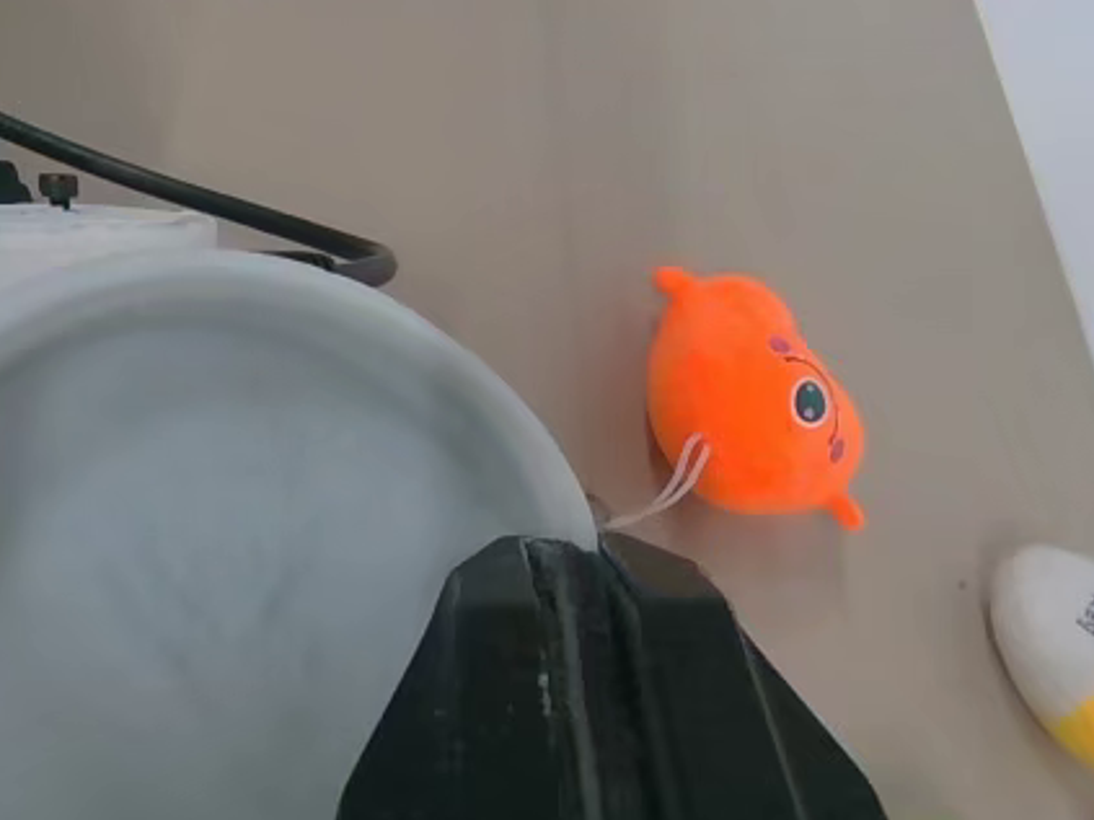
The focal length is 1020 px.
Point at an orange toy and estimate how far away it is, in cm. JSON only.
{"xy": [738, 381], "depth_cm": 31.5}
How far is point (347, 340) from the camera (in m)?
0.105
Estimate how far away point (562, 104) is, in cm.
37.7
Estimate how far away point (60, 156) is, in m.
0.239
